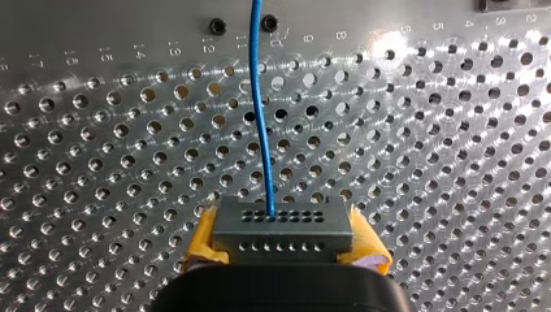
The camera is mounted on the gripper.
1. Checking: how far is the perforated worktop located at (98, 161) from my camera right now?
25.1 cm
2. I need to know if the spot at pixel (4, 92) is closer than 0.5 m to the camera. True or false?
true
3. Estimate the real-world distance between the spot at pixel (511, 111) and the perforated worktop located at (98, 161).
27.3 cm
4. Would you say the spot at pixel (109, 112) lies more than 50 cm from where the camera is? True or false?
false
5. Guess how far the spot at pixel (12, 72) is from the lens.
22.8 cm
